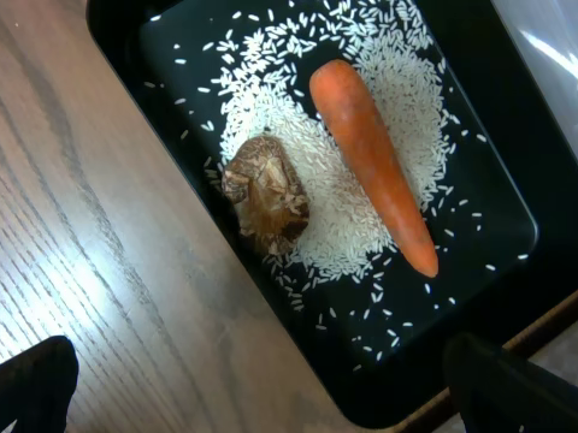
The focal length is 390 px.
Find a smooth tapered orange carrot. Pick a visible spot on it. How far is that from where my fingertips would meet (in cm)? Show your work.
Where the fingertips would meet: pixel (258, 354), depth ≈ 9.5 cm
Smooth tapered orange carrot: pixel (343, 100), depth ≈ 20.9 cm
Forward = object depth - fingertip depth = 20.9 - 9.5 = 11.4 cm
Right of the fingertips ≈ 4.5 cm
Down from the fingertips ≈ -9.6 cm
Distance = √(forward² + right² + down²) = √(11.4² + 4.5² + (-9.6)²) = 15.6 cm
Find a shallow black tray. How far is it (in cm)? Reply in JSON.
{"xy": [543, 203], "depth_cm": 24.6}
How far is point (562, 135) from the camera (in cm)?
21.6
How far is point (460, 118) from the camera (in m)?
0.25
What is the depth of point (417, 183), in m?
0.24
